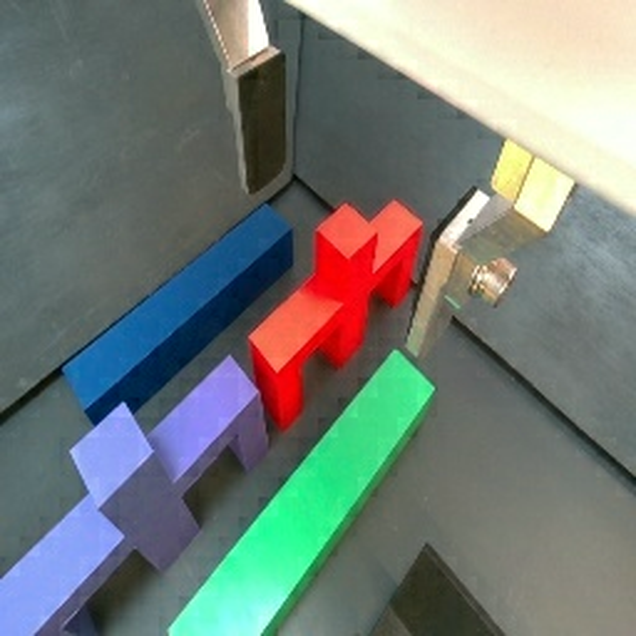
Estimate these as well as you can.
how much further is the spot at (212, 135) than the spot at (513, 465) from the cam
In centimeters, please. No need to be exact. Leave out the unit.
9
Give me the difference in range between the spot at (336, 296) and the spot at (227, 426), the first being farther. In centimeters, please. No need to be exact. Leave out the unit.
4
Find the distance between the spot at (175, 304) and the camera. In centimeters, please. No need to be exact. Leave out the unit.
31
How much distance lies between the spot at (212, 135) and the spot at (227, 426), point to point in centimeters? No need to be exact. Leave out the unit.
24
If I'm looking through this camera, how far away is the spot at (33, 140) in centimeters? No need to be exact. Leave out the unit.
30
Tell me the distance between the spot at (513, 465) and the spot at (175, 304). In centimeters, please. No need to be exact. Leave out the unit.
28
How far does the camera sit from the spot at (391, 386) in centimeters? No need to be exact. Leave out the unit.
28
